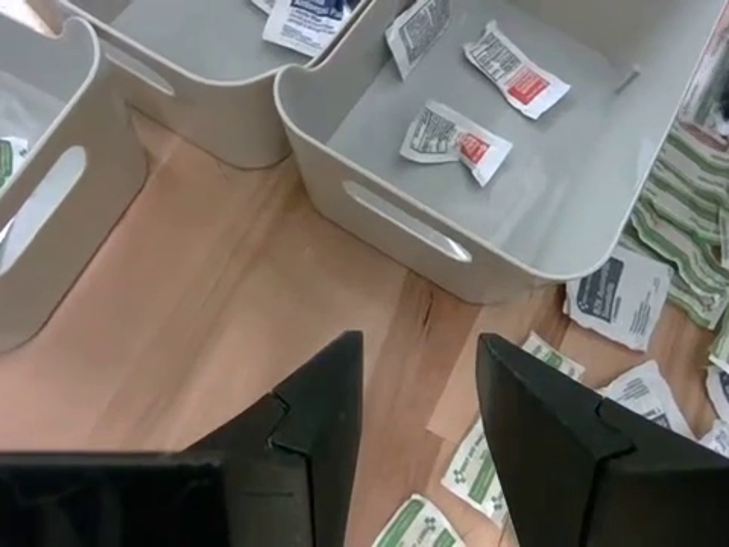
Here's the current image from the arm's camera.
The distance from the fingertips to the bin seen at 515,234 is 0.165 m.
The narrow green-white packet seen at 416,517 lies ahead of the gripper tips, along the gripper axis, by 0.070 m.
In the camera picture, the jaws need to travel toward the narrow green-white packet seen at 416,517 by going down.
